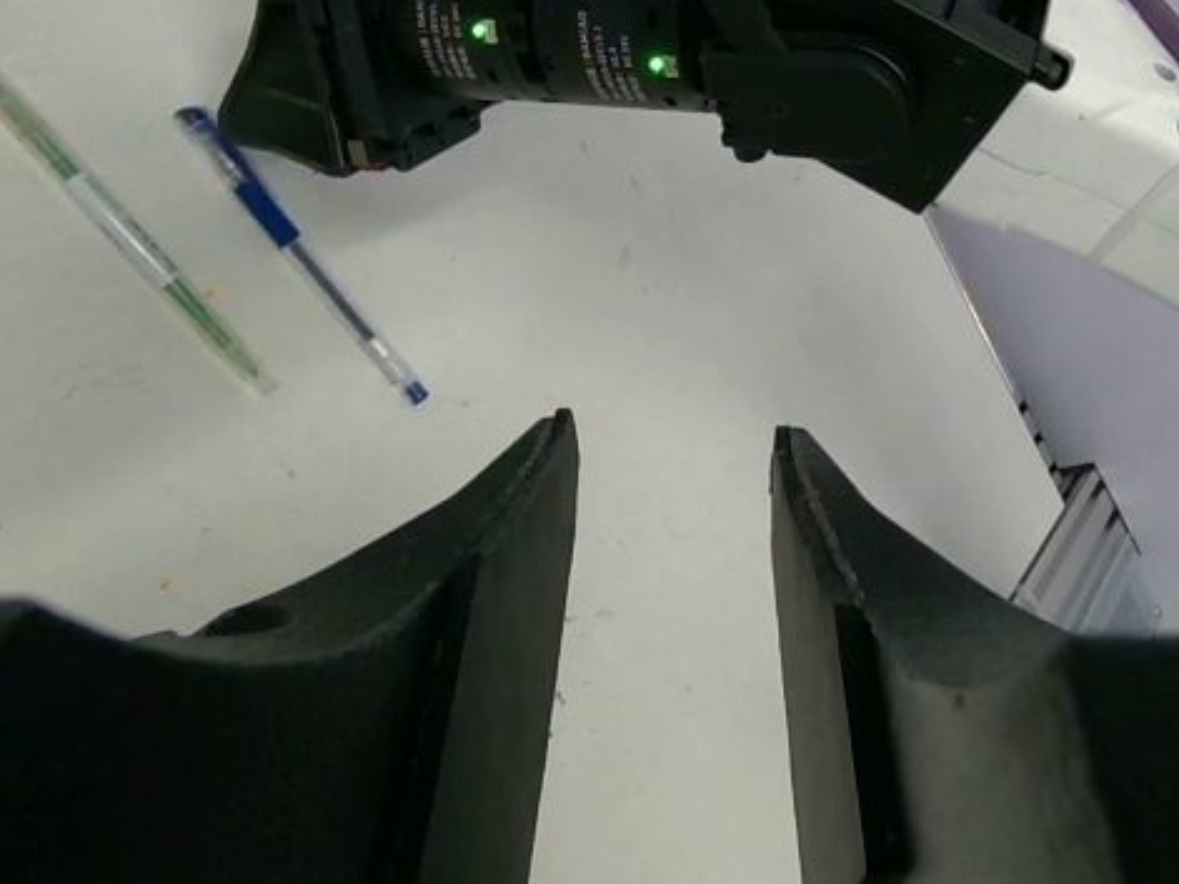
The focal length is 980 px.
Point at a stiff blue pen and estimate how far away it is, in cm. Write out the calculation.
Position in the image: (199, 121)
Endpoints: (186, 108), (418, 404)
Apparent size = √((418 − 186)² + (404 − 108)²) = 376 px
Actual size ≈ 15.0 cm
Distance from the camera = focal length × actual size ÷ apparent size = 980 × 15.0 ÷ 376 = 39.1 cm
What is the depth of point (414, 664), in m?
0.07
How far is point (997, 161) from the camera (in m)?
0.26
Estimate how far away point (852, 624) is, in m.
0.08
